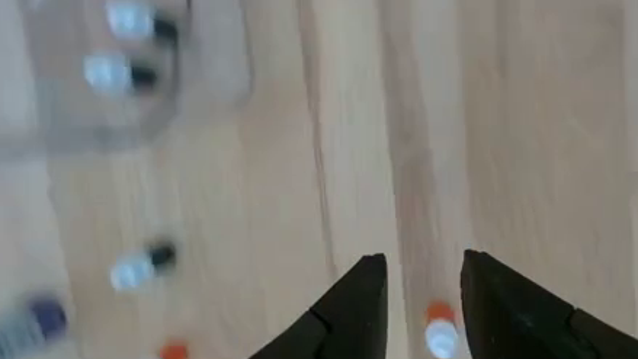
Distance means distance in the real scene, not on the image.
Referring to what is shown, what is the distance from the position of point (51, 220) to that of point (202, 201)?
115 millimetres

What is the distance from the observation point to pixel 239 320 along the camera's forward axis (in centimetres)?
32.4

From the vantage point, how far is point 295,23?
11.19 inches

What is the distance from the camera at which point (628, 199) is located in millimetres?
248

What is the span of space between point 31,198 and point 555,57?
355mm

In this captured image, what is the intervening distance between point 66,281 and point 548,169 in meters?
0.33

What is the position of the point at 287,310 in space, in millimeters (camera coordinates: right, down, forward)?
(-20, 86, 314)

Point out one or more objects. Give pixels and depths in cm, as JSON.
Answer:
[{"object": "orange-capped bottle", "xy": [441, 337], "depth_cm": 26.4}]

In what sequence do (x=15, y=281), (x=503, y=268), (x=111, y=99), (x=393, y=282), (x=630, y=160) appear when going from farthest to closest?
(x=15, y=281), (x=111, y=99), (x=393, y=282), (x=630, y=160), (x=503, y=268)

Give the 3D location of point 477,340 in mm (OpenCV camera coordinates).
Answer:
(31, 31, 88)

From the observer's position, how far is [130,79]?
310 millimetres

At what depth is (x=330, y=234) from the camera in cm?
29.8

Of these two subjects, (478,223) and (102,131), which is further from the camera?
(102,131)

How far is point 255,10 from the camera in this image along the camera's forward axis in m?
0.29

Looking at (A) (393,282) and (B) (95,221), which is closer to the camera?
(A) (393,282)

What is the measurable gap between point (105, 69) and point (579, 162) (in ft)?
0.97

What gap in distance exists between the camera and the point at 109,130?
326 millimetres

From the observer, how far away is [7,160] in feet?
1.15
